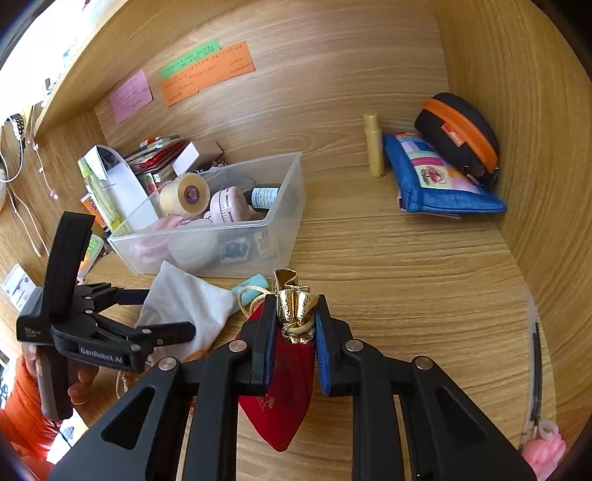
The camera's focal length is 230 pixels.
Prompt: Camera distance of the orange zip near [459, 136]? Measure in centimetres.
Response: 16.9

Prompt: What is the distance between the camera and the spot at [341, 91]? Measure in centimetres.
Response: 30.0

Prompt: Distance from camera to the yellow tube near [374, 147] minus distance to the red pouch near [281, 407]: what is it? Measure in centimetres.
Response: 21.4

Prompt: Is the blue zip pouch near [437, 184] or the spot at [459, 358] the nearer one?
Response: spot at [459, 358]

